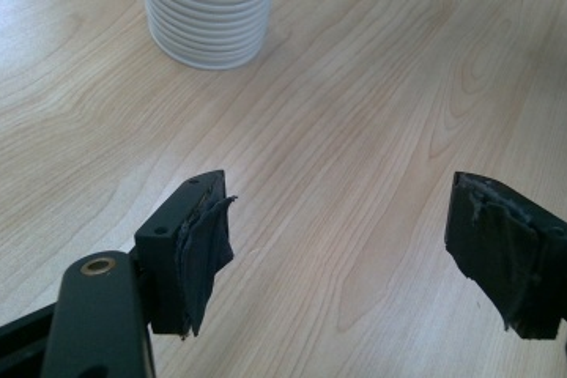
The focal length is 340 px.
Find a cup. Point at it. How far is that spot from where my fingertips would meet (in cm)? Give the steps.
Where the fingertips would meet: at (334, 208), depth: about 11.2 cm
Cup: at (207, 32), depth: about 18.2 cm
Forward = object depth - fingertip depth = 18.2 - 11.2 = 7.0 cm
Right of the fingertips: about -6.2 cm
Down from the fingertips: about -9.0 cm
Distance = sqrt(forward^2 + right^2 + down^2) = sqrt(7.0^2 + (-6.2)^2 + (-9.0)^2) = 13.0 cm
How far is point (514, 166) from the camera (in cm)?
24.2
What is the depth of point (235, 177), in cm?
18.3
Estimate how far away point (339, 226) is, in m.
0.186
